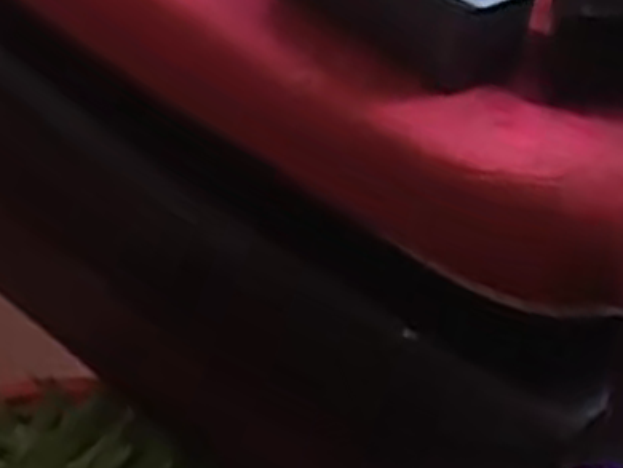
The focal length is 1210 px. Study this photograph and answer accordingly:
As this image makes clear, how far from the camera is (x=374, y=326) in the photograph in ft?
1.852

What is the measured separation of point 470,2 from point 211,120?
0.491 feet

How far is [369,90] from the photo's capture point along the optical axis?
0.572 metres

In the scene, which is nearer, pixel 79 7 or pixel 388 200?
pixel 388 200

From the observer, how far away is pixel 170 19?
60.5 cm

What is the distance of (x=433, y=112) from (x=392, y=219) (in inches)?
2.17

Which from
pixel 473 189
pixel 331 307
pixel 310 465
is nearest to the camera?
pixel 473 189

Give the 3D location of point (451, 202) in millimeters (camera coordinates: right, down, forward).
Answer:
(62, -14, 535)

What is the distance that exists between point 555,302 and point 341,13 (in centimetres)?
16.9

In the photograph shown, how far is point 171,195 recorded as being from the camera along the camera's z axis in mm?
620

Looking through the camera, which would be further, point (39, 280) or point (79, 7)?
point (39, 280)

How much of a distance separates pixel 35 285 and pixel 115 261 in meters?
0.108

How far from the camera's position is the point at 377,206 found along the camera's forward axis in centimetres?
56.1

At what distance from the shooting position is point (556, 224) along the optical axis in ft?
1.687

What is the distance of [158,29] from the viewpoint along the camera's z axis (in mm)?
612

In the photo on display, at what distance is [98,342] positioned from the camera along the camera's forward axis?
758 mm

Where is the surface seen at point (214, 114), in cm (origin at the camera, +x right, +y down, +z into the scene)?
(-4.8, -6.0, 60.4)

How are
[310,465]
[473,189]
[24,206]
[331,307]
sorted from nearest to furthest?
[473,189] → [331,307] → [310,465] → [24,206]

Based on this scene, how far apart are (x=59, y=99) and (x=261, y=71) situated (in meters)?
0.143

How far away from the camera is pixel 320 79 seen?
1.819 feet

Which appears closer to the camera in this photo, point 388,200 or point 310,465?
point 388,200

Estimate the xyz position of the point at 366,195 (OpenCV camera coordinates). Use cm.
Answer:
(2.6, -1.8, 56.0)
